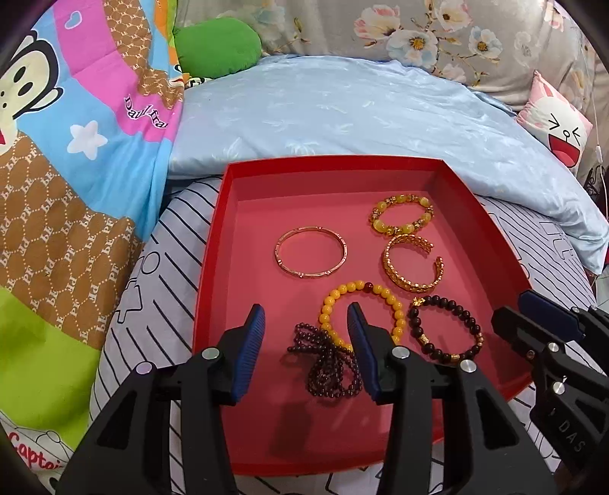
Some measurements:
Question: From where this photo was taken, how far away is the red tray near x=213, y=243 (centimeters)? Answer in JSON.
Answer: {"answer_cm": 15.8}

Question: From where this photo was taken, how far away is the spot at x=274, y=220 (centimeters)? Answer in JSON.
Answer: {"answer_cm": 22.5}

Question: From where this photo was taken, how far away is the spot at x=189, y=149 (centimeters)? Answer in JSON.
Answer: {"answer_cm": 25.5}

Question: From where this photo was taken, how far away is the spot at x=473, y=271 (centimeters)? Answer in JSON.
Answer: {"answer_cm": 18.5}

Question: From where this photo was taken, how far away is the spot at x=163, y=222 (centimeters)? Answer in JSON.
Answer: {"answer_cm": 22.7}

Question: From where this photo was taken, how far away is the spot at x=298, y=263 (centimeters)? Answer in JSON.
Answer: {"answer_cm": 19.4}

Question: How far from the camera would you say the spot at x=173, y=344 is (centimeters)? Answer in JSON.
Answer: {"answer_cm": 14.7}

